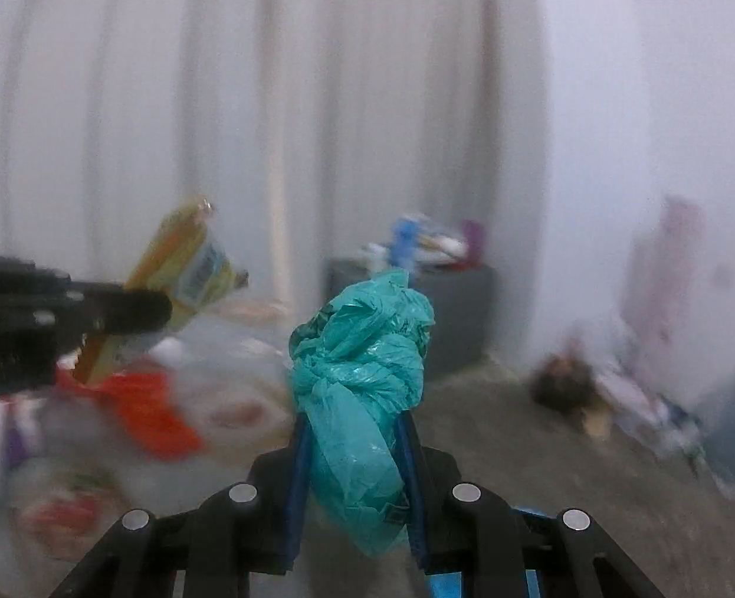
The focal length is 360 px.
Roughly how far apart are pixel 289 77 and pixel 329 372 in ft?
3.871

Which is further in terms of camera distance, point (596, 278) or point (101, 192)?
point (596, 278)

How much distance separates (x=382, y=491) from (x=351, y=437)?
0.018 metres

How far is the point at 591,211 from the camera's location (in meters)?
1.131

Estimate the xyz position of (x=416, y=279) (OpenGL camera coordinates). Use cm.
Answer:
(14.5, 5.9, -107.9)

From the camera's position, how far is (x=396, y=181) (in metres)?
1.291

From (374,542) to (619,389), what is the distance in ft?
4.196

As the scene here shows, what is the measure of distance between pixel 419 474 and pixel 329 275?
1.176 meters

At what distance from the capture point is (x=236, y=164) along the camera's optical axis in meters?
1.087

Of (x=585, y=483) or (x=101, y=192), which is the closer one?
(x=585, y=483)

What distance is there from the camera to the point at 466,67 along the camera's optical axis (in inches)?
47.34

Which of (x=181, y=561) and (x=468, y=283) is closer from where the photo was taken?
(x=181, y=561)

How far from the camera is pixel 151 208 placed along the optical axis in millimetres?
1073

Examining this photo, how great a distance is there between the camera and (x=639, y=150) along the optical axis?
1047mm

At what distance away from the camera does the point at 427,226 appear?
3.534 ft

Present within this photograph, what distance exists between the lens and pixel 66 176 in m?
0.918

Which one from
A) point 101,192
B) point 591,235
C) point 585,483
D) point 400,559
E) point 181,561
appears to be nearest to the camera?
point 181,561

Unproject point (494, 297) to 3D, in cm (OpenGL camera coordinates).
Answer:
(46.2, 1.3, -127.5)

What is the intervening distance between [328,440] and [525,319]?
50.98 inches

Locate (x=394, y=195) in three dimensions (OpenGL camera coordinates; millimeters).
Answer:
(102, 384, -1308)

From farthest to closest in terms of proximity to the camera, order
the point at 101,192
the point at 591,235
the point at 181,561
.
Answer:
the point at 591,235, the point at 101,192, the point at 181,561

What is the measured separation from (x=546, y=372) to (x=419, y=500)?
4.209 ft

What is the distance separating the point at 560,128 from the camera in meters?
1.010
